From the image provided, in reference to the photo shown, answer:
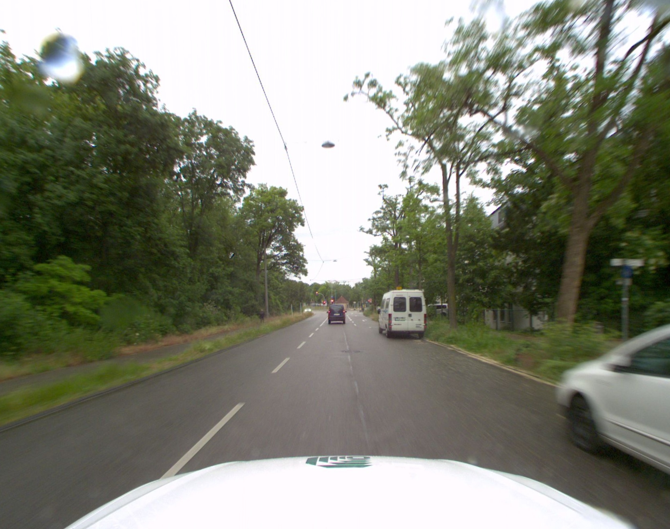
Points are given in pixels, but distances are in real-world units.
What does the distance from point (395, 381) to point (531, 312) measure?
43.9ft

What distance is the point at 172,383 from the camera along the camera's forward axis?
28.4 ft

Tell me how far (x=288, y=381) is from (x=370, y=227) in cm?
3035

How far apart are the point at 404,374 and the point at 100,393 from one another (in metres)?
6.37

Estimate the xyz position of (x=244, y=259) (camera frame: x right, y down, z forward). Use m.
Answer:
(-13.95, -0.70, 61.05)

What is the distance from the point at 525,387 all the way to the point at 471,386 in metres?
1.01

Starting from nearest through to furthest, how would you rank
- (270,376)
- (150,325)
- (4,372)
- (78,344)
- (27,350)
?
1. (270,376)
2. (4,372)
3. (27,350)
4. (78,344)
5. (150,325)

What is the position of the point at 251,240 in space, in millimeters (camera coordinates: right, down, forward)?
(-12687, -3486, 60888)

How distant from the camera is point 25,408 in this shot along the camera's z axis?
644 cm

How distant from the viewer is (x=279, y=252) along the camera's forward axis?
5674 centimetres

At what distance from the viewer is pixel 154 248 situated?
22360mm

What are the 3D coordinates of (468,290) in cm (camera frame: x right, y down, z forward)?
(943, 185, 2775)

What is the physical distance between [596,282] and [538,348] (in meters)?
8.83

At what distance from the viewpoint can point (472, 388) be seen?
23.8ft

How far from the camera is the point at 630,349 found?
367cm

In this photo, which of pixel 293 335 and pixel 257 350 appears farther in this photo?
pixel 293 335

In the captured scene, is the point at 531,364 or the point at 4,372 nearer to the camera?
the point at 531,364

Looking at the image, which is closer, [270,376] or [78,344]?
[270,376]

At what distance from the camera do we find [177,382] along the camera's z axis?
8.58 metres

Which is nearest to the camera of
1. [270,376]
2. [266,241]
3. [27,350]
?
[270,376]

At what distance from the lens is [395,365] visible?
10.1 m

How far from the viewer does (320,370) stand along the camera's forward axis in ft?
30.8

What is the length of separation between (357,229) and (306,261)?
942 inches
